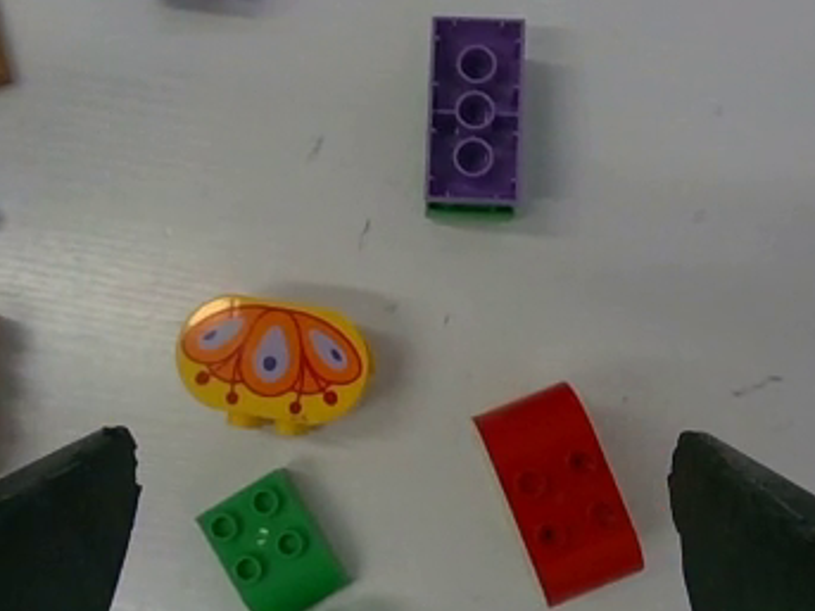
Q: As pictured, are the gripper fingers to the right or the left of the red lego at (542, 445)?
A: left
Q: Will moving the gripper forward by 50mm undershoot the red lego at (542, 445) at the fingertips? Write 1 for yes and 0 for no.
A: 1
